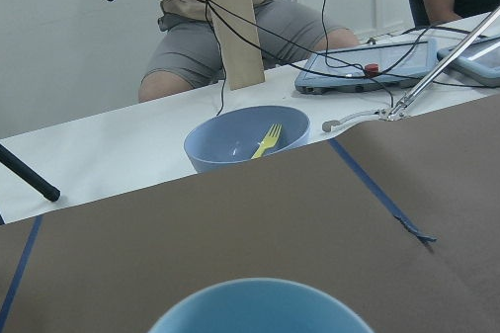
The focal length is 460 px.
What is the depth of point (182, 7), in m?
1.38
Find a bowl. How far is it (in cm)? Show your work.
Pixel: (228, 138)
Edges: (184, 150), (307, 117)
Apparent size = sqrt((307 - 184)**2 + (150 - 117)**2) = 127 px
Real size ~ 19.5 cm
Depth = focal length * real size / apparent size = 460 * 19.5 / 127 = 70.6 cm
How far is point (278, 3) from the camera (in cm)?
139.8
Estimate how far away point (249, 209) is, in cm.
51.5
